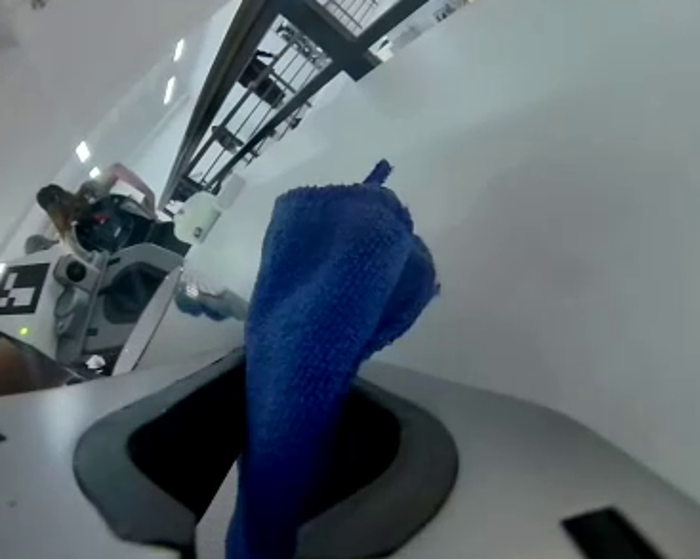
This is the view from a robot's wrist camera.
(1) Estimate depth: the spot at pixel (477, 71). (Unit: metres)
Solution: 0.199
(2) How far is the cloth seen at (319, 300) from me, looking through this camera? (Unit: metres)
Solution: 0.090
(3) Range to the spot at pixel (300, 338)? (Unit: metres)
Solution: 0.089
(4) Camera-to-spot at pixel (111, 285) range? (Unit: metres)
Solution: 0.189
(5) From the camera, how far is the spot at pixel (475, 35)? (Unit: metres)
Solution: 0.221
(6) Which has the lower depth value, the spot at pixel (21, 119) or the spot at pixel (39, 342)?
Solution: spot at pixel (39, 342)
